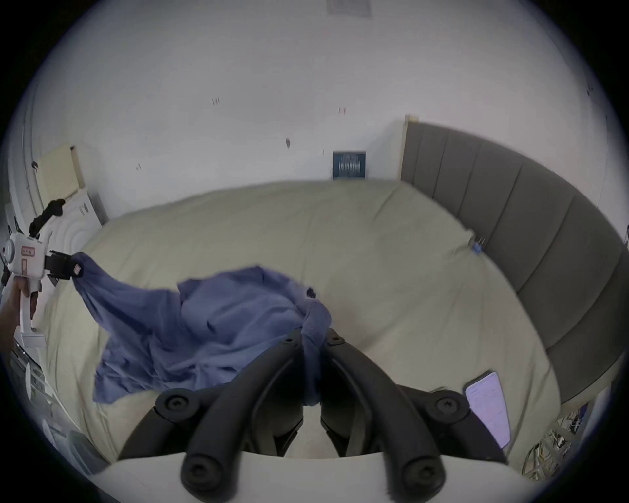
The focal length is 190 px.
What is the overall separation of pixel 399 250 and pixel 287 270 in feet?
0.863

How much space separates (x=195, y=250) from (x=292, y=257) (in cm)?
29.3

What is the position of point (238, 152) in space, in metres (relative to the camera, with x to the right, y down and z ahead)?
(-0.394, -0.511, 0.822)

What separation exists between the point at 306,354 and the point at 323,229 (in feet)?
1.406

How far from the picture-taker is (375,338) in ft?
0.882

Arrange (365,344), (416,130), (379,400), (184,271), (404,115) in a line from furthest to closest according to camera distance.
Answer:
(404,115) > (416,130) > (184,271) > (365,344) > (379,400)

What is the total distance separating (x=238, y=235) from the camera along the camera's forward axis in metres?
0.505

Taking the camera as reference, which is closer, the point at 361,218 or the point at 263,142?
the point at 361,218

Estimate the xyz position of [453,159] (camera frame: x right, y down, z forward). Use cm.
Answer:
(45.4, -30.1, 44.8)

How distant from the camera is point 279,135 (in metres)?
0.792

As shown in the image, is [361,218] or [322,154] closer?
[361,218]

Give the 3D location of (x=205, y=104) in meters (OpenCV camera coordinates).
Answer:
(-0.545, -0.737, 0.628)

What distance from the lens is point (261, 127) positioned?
75.5 cm

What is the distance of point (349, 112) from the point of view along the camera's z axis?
0.736 meters

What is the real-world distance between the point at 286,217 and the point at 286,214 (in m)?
0.020

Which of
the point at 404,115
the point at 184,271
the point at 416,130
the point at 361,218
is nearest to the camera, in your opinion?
the point at 184,271

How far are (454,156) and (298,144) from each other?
700 mm

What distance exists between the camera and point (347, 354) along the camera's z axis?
0.077 m

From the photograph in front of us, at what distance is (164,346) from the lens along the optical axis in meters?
0.219

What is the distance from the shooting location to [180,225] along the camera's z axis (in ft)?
1.936

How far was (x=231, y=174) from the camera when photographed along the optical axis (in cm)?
88.9

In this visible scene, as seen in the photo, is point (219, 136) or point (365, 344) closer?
point (365, 344)

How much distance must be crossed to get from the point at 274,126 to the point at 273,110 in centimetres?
8.3
